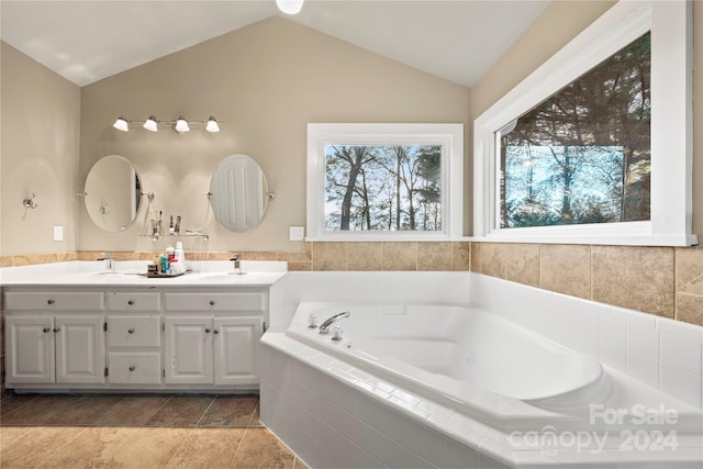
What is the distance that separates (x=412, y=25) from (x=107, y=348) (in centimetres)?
293

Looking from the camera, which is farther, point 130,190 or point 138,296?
point 130,190

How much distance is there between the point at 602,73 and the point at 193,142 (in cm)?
272

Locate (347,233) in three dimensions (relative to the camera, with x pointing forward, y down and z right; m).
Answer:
(2.85, -0.01, -0.03)

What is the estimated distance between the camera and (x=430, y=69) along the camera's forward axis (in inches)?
108

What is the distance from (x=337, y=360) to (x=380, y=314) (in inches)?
38.1

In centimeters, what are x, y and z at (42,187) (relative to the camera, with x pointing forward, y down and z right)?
(254, -35, -227)

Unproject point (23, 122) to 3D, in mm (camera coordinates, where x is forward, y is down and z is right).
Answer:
(2412, -779, -2279)

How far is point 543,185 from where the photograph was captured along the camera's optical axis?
2.05 m

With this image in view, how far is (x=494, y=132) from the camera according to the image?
262 cm

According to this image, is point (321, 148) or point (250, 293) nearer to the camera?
point (250, 293)

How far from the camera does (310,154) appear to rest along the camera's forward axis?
2.79 metres

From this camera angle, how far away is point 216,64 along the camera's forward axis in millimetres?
2824

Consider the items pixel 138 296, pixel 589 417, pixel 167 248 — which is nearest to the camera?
pixel 589 417

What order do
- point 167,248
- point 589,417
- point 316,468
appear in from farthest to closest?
point 167,248 → point 316,468 → point 589,417

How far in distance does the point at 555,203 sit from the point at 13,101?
3.52 metres

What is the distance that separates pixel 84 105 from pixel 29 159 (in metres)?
0.66

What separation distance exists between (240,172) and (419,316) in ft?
5.89

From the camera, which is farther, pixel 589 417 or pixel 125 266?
pixel 125 266

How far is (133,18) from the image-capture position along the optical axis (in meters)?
2.40

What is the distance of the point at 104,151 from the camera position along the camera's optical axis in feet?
9.34

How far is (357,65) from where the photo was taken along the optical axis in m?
2.81

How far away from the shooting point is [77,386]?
2.24 metres
